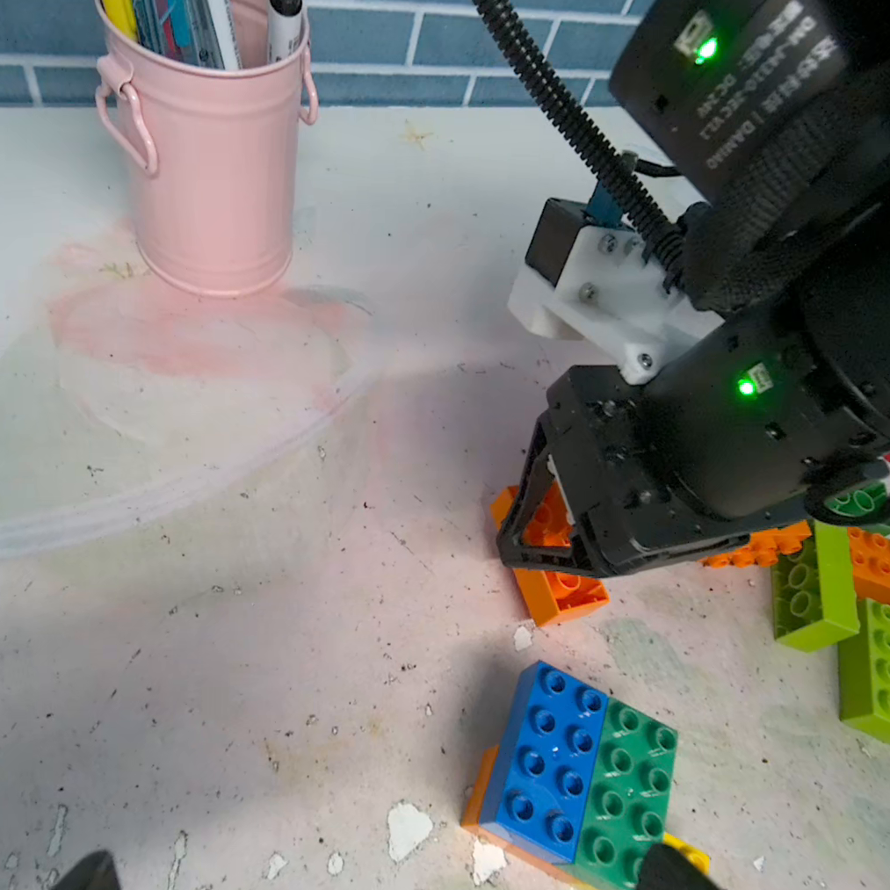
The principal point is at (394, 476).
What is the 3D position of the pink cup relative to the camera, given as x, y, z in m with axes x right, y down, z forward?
[-0.078, -0.166, 0.267]

